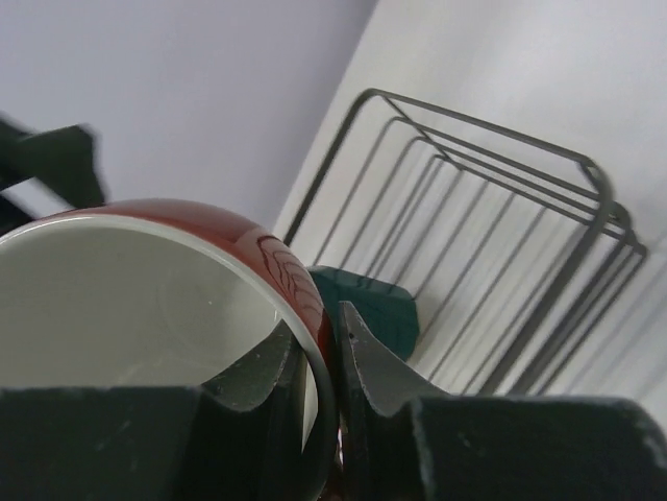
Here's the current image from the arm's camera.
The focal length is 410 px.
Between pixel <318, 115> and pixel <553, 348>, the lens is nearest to pixel <553, 348>.
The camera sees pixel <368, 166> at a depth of 20.4 inches.
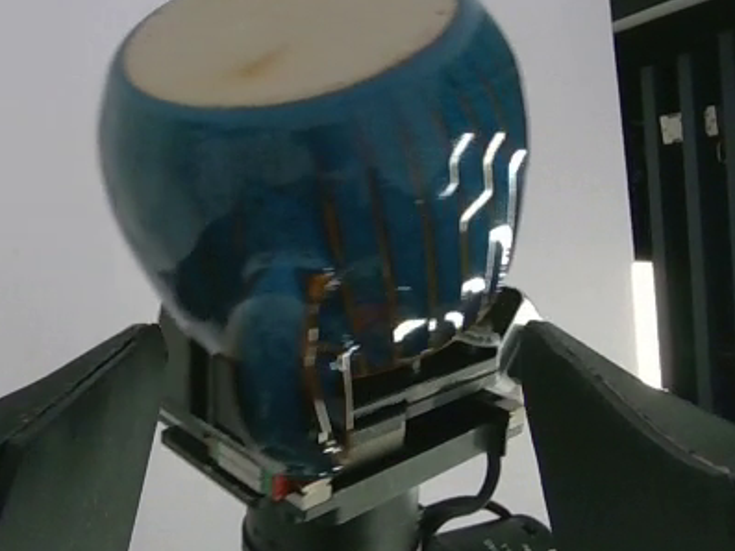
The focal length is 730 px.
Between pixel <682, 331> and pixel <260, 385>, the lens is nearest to pixel <260, 385>.
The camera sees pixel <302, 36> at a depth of 5.0 inches.
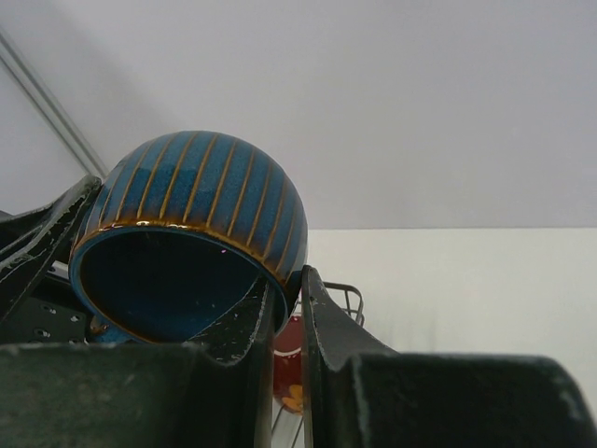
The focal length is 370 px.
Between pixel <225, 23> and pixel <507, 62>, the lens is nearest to pixel <507, 62>.
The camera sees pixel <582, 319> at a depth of 16.7 inches.
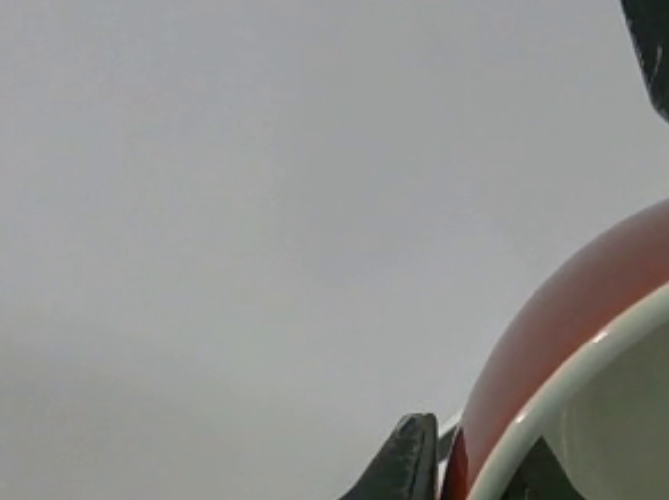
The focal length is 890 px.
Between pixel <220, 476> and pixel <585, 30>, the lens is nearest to pixel <585, 30>.
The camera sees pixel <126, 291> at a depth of 22.9 inches.
